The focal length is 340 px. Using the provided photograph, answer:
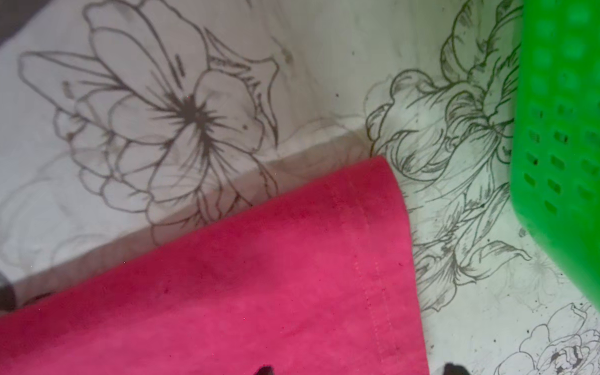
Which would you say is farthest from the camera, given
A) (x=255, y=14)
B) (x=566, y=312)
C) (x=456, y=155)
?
(x=566, y=312)

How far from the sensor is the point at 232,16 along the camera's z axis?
9.1 cm

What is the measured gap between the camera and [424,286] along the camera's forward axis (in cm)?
13.7

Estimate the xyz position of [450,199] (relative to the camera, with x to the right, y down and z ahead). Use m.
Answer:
(0.059, 0.004, 0.124)

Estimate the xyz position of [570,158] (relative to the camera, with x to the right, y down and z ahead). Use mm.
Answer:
(76, -8, 82)

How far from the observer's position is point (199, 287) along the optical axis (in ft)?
0.345

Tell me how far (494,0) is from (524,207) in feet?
0.218

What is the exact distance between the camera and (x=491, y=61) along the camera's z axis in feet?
0.352

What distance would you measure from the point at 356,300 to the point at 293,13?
89 mm

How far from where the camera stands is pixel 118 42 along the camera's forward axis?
9.0 centimetres

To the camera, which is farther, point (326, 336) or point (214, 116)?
point (326, 336)

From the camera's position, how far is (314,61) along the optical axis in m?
0.098

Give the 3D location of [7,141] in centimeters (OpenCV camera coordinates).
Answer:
(-6.6, -1.0, 9.3)

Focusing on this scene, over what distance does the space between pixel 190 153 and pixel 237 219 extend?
0.021 m

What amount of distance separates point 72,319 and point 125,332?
1.3 cm

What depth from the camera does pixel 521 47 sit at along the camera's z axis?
0.351 feet

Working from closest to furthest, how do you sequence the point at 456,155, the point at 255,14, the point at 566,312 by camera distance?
the point at 255,14
the point at 456,155
the point at 566,312

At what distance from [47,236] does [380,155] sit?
3.70 inches

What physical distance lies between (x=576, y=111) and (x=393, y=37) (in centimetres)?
5.5

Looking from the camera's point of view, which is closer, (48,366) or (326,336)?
(48,366)

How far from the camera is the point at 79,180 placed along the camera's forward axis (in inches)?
3.91

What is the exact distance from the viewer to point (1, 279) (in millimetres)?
105

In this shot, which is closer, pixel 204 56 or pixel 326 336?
pixel 204 56
